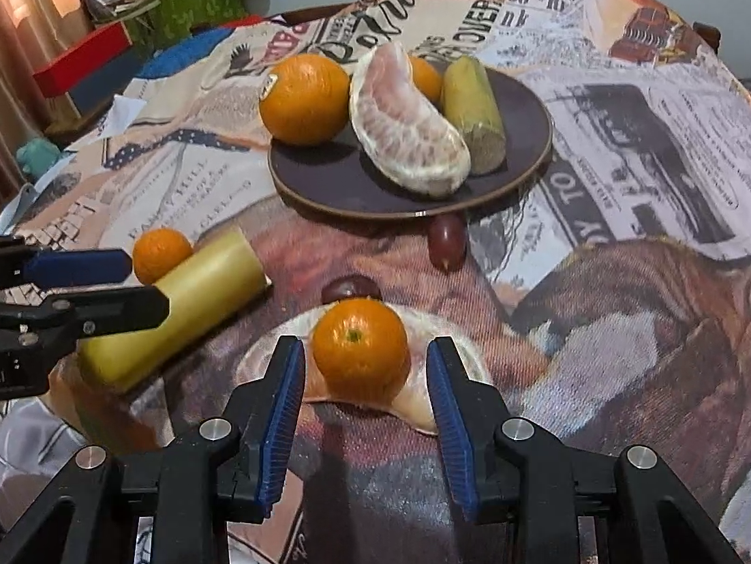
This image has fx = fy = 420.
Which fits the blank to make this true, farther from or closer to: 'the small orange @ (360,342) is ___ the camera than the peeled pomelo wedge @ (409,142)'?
closer to
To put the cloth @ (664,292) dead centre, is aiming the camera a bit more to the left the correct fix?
no
